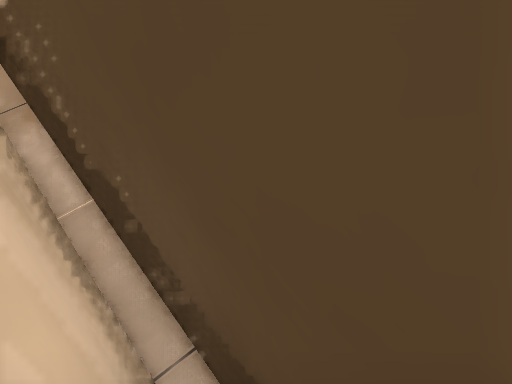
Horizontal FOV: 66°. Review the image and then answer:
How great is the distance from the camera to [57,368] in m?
0.191

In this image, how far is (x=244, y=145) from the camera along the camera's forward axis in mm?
135

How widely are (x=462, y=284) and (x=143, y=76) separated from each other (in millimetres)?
157

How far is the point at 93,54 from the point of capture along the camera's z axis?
23.9cm

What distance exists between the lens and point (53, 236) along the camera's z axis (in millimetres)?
610

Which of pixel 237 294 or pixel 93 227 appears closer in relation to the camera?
pixel 237 294

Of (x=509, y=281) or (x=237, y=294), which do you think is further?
(x=237, y=294)

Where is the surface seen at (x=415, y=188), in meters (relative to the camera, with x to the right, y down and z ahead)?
(0.032, -0.001, 0.080)

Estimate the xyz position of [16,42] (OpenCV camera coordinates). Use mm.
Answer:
(-345, -215, 572)

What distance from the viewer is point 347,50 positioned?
0.076m

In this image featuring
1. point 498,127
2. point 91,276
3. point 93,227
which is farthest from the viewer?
point 93,227

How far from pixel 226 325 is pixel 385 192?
0.301m

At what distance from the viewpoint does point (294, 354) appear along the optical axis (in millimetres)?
221

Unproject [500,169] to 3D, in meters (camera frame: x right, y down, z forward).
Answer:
(0.039, -0.004, 0.063)

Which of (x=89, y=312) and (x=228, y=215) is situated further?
(x=89, y=312)

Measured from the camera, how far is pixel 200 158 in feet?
0.586

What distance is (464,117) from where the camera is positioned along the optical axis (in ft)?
0.208

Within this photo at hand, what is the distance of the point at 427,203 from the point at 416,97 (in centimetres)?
2.3

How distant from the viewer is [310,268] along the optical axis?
0.143 metres

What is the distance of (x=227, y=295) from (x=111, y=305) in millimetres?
699

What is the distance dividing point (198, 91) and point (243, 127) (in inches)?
1.05

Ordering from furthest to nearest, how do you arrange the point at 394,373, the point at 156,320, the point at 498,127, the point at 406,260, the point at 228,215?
the point at 156,320, the point at 228,215, the point at 394,373, the point at 406,260, the point at 498,127

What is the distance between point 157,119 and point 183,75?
0.199 ft
